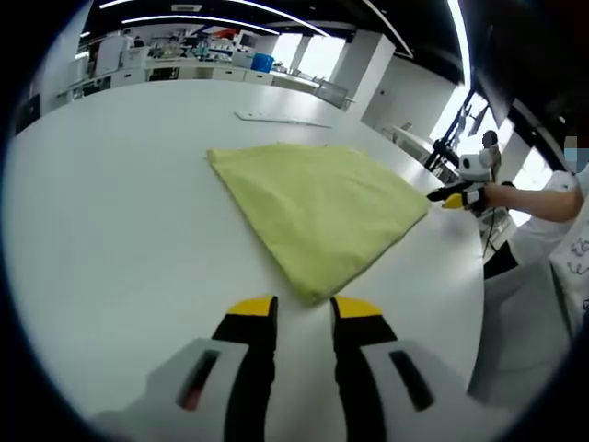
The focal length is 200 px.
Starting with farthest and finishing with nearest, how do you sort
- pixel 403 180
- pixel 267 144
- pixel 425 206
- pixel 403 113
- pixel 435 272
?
pixel 403 113 → pixel 403 180 → pixel 425 206 → pixel 267 144 → pixel 435 272

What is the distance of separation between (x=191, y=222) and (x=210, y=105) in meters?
0.380

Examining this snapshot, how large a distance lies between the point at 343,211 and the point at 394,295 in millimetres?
112

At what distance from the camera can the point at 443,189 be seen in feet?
1.194

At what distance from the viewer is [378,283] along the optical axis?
16.9cm

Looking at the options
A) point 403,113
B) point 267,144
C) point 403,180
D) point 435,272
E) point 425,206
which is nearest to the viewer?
point 435,272

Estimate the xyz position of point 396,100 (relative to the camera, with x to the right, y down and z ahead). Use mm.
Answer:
(2452, -2990, 4000)

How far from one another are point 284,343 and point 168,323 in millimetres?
76

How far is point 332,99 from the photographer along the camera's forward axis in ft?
8.345

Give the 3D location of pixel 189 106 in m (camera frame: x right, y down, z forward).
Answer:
(-0.264, -0.252, 0.341)

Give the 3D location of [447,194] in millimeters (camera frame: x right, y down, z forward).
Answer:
(334, -47, 353)

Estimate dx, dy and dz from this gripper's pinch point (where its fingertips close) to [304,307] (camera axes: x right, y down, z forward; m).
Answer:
(0.004, 0.016, 0.006)

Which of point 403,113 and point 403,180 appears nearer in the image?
point 403,180

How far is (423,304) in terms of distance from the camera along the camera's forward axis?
0.165 m

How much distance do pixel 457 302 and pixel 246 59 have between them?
313.2cm

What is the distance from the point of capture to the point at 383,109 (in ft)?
14.220

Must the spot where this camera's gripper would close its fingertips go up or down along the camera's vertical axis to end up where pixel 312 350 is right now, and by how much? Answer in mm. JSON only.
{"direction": "down", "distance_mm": 40}

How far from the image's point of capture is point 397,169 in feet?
1.561

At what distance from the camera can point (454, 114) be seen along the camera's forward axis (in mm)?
3076

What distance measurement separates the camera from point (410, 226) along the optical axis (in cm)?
26.5

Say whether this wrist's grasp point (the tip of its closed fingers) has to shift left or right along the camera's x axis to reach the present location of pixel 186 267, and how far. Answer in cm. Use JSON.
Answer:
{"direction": "left", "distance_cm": 8.1}

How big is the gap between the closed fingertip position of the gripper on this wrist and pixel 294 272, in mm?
20

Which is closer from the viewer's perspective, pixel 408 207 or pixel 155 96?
pixel 408 207

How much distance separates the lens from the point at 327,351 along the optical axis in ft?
0.357

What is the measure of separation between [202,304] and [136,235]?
0.082 meters

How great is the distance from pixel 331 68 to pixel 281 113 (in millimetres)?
5723
